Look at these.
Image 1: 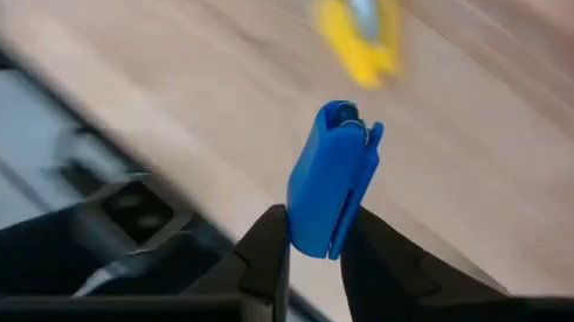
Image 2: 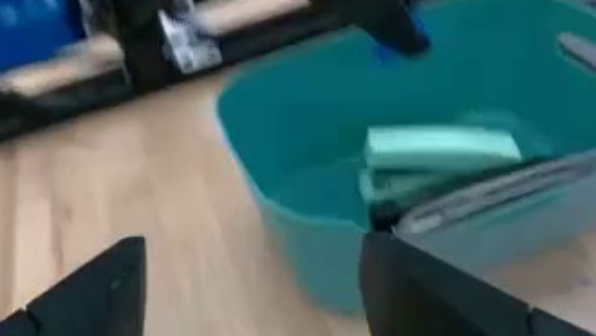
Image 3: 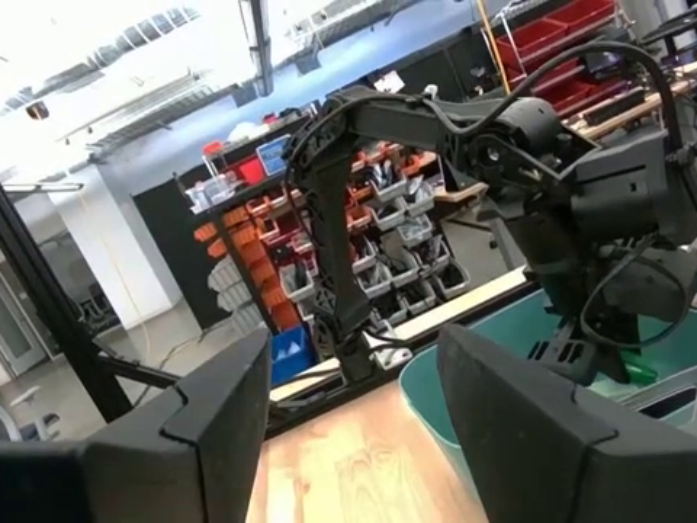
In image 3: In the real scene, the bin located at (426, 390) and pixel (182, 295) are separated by 4682 mm, point to point.
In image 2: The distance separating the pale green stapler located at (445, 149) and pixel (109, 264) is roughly 416 mm.
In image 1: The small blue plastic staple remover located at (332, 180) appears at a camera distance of 87 mm.
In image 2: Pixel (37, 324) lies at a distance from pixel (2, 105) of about 631 mm.
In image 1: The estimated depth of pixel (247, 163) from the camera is 214 mm.
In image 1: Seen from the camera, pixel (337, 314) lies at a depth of 234 mm.
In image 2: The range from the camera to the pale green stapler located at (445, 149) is 477 mm.
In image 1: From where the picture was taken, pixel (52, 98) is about 260 mm away.
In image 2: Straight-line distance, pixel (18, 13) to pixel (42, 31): 144 mm.
